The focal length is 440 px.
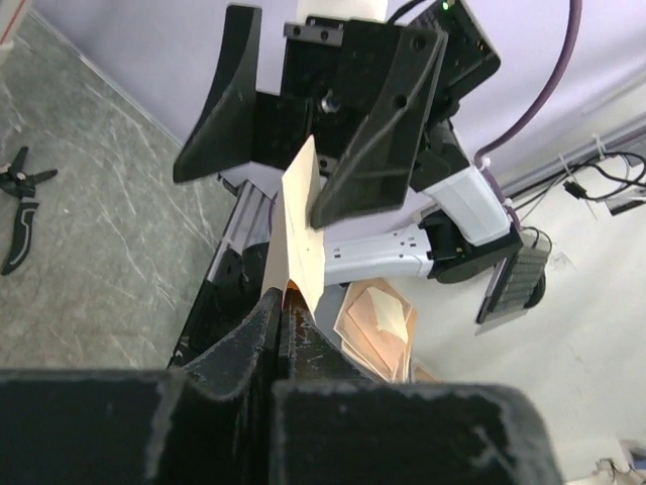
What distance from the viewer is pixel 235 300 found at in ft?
2.101

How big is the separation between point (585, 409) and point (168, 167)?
6.155ft

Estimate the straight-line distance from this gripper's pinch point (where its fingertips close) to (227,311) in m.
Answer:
0.527

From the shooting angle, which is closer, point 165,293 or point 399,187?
point 399,187

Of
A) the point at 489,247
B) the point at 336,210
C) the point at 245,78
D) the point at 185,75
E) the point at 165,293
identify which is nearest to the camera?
the point at 336,210

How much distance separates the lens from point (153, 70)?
73.6 cm

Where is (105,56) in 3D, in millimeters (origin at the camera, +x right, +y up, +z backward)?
(-372, 318, -723)

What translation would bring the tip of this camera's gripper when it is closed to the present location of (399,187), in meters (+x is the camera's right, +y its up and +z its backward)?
(0.059, 0.052, -0.117)

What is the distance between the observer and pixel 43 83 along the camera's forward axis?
0.599 meters

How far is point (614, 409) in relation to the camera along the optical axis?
5.821 ft

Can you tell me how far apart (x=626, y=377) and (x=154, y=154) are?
1.749 meters

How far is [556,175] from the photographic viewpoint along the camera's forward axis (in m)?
0.745

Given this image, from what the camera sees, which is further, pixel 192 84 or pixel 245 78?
pixel 192 84

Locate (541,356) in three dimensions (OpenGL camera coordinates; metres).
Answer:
(0.755, -0.393, -1.533)

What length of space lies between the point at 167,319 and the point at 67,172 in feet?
0.784

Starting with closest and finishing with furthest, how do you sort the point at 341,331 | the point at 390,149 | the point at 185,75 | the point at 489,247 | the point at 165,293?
the point at 390,149, the point at 489,247, the point at 165,293, the point at 185,75, the point at 341,331

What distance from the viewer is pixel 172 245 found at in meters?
0.654

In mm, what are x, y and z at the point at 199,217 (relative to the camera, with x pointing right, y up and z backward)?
(-209, 42, -726)

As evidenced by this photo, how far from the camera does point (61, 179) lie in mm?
553

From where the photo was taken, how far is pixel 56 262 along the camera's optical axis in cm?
50.2

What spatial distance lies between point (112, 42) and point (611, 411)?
2.112 meters

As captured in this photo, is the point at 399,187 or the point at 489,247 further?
the point at 489,247

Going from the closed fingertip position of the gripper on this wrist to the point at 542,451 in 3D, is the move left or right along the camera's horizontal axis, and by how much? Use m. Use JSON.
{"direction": "right", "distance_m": 0.029}

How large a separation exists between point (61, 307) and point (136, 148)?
302mm

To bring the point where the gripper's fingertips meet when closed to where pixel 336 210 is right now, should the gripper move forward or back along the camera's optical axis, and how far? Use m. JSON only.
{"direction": "forward", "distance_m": 0.071}

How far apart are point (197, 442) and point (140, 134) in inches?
29.52

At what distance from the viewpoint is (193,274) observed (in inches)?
26.04
